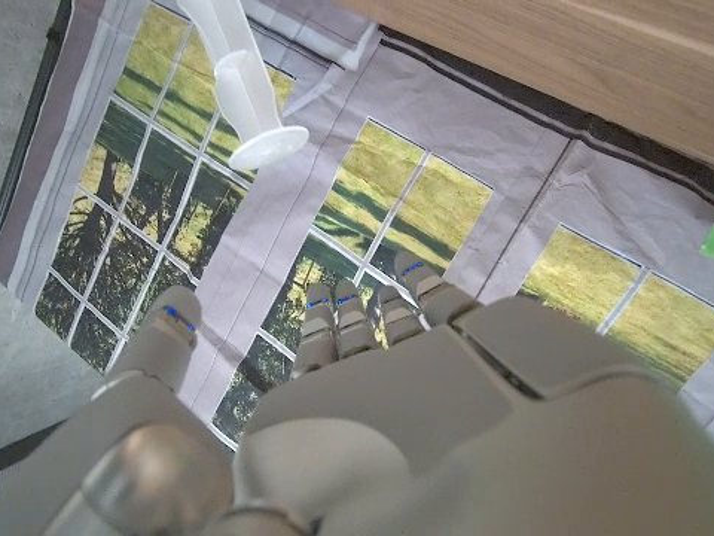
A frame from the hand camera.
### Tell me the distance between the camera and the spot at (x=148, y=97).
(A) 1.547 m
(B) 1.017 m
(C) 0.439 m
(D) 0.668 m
D

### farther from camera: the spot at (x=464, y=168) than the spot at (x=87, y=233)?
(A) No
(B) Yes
A

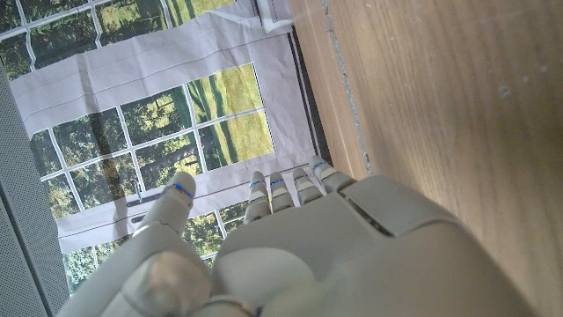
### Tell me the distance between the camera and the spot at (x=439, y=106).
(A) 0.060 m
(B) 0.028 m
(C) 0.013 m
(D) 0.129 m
D

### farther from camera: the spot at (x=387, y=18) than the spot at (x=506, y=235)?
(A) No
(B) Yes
B

